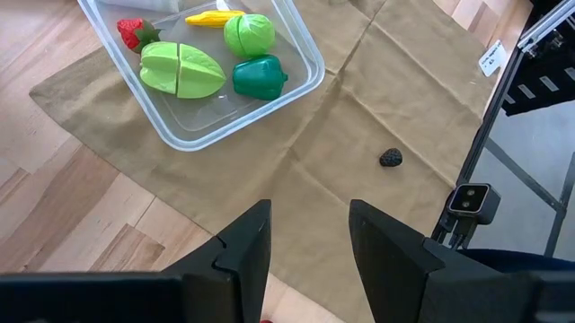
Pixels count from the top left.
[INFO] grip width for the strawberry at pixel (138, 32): 2.9 cm.
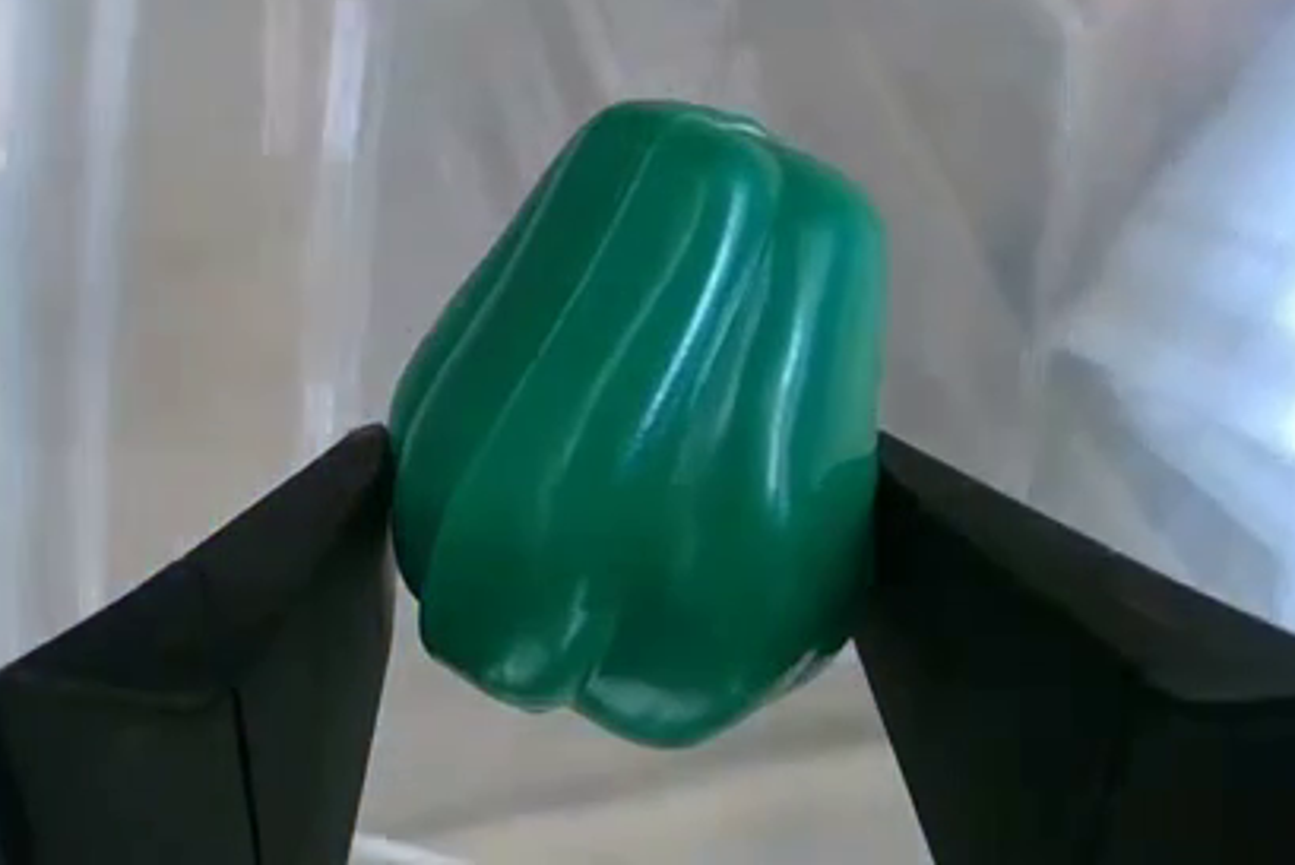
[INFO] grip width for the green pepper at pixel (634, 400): 4.4 cm.
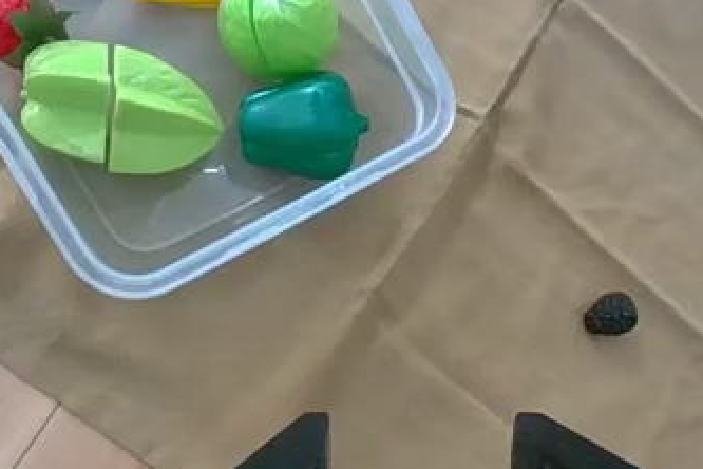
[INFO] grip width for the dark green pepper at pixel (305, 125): 5.7 cm.
